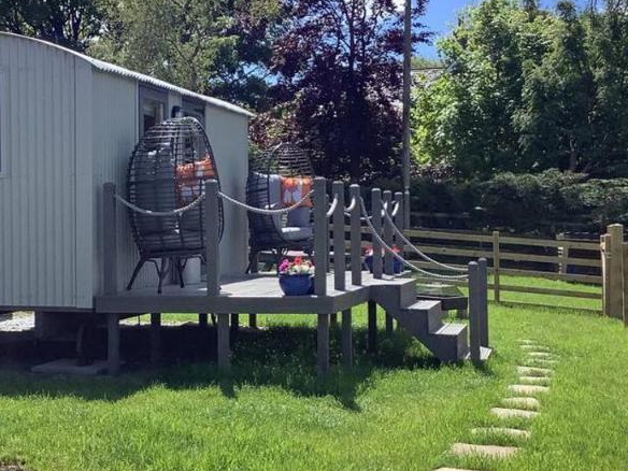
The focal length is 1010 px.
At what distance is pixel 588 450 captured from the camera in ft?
18.6

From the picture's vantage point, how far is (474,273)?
9467 mm

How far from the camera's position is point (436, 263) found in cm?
957

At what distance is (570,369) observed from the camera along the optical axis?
8939mm

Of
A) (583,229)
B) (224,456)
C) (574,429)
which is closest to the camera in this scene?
(224,456)

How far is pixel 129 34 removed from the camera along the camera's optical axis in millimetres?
21715

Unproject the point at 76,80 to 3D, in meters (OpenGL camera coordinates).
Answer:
(-1.90, 1.25, -7.97)

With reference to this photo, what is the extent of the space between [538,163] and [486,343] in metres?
16.0

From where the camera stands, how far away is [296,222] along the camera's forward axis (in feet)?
38.3

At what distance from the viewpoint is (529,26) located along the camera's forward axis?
88.8ft

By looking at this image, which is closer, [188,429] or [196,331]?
[188,429]

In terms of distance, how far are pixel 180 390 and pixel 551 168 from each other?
61.7 feet

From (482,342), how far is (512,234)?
13347mm

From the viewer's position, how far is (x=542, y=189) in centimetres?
2239

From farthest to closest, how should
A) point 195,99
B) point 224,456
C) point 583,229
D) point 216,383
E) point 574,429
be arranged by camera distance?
point 583,229, point 195,99, point 216,383, point 574,429, point 224,456

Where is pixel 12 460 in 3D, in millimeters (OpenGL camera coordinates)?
(-1565, -1172, -5098)

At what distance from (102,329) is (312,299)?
3.35 meters

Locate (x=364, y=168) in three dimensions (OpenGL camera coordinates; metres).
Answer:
(1.08, 1.48, -22.52)

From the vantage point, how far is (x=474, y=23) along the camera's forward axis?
29.4 m

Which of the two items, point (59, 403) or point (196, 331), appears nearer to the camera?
point (59, 403)

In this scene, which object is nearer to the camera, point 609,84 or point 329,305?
point 329,305

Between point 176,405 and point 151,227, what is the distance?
91.8 inches

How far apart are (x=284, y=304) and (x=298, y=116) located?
14267 millimetres
